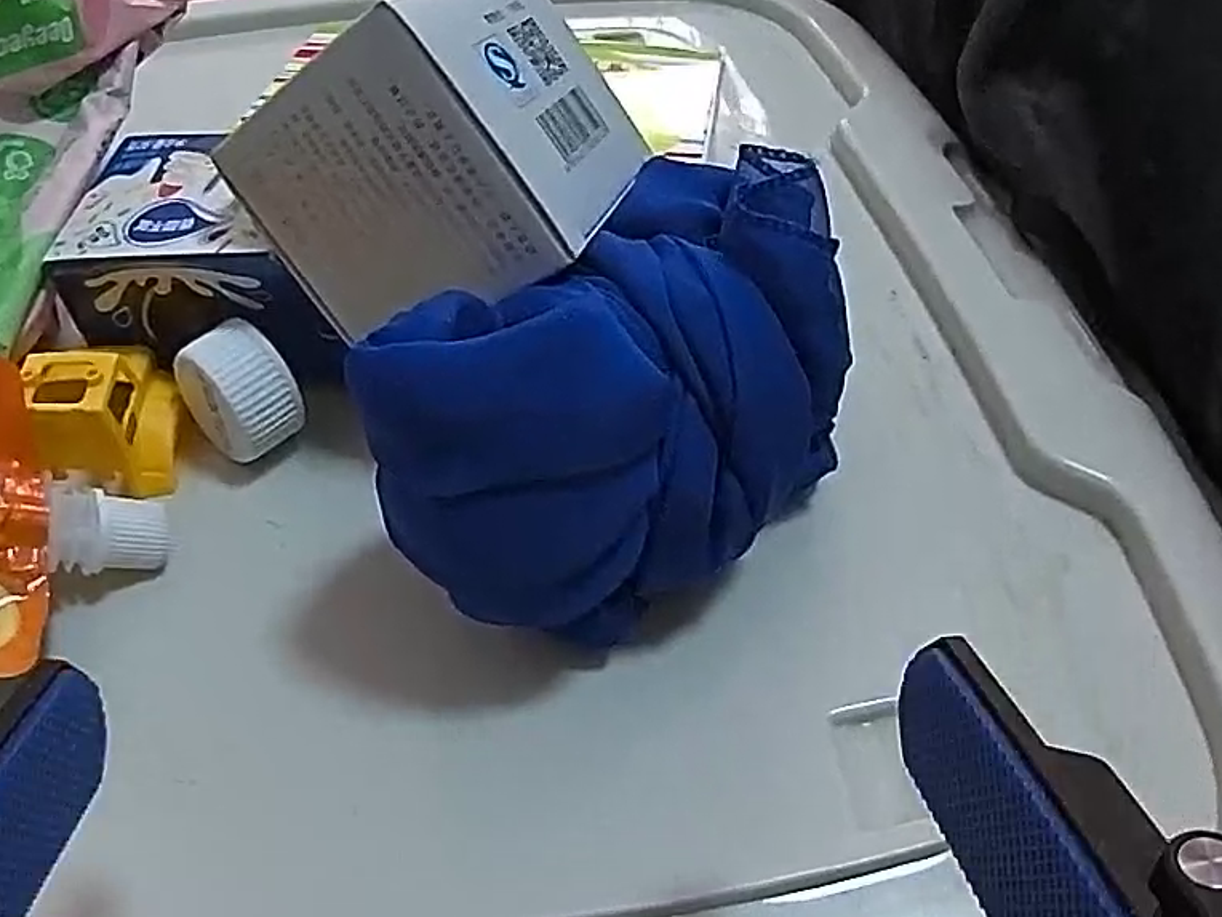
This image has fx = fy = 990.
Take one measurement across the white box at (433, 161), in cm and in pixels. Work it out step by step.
Actual size ~ 7.9 cm
Edges: (283, 262), (589, 57)
Size in the image = sqrt((589 - 283)**2 + (262 - 57)**2) = 368 px
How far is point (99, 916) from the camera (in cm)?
15.7
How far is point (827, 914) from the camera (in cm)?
15.4
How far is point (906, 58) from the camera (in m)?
0.39
